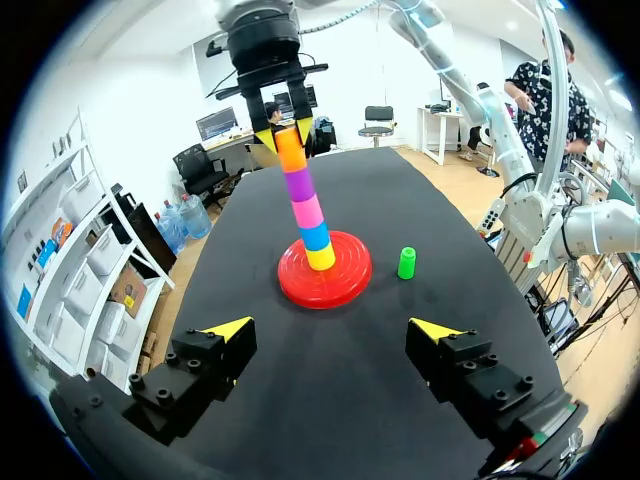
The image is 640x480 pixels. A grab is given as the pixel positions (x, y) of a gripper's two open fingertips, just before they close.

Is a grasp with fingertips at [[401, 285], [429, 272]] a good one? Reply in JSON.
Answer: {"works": false, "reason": "misses"}

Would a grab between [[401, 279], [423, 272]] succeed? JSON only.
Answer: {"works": false, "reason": "slips"}

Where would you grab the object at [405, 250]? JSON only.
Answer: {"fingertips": [[393, 263], [419, 267]]}

